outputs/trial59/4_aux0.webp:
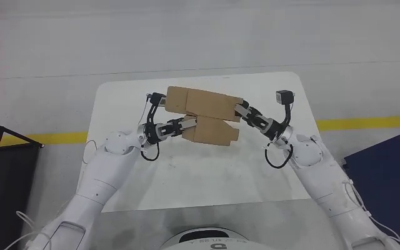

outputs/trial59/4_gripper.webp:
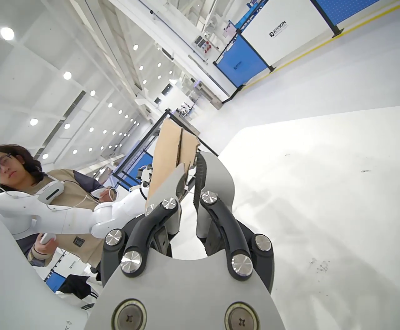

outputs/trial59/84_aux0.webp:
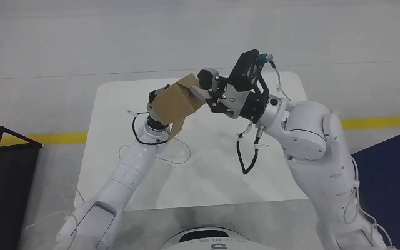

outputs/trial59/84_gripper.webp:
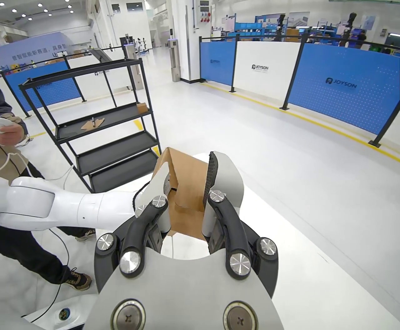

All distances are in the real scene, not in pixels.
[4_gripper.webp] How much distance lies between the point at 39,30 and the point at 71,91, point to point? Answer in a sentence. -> My estimate is 5.4 feet.
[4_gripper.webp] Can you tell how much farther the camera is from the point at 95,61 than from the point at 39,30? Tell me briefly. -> 4.8 feet behind.
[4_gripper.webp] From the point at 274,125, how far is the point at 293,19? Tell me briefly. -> Around 9.9 feet.
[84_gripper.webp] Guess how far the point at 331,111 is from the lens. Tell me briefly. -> Depth: 7.2 feet.
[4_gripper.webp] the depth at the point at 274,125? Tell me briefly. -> Approximately 1.7 feet.
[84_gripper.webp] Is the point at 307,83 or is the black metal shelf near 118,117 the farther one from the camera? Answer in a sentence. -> The point at 307,83 lies farther out.
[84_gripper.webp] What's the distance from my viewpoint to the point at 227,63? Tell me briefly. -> Roughly 11.1 feet from the viewpoint.
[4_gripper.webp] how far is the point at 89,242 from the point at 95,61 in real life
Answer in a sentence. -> I'd say 16.0 feet.
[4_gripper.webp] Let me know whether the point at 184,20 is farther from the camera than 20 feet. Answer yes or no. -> no
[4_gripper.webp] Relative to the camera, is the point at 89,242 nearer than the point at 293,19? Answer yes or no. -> yes
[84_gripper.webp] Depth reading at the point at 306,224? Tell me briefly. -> Close to 3.8 feet.
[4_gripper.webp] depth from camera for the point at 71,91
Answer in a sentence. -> The depth is 12.8 feet.
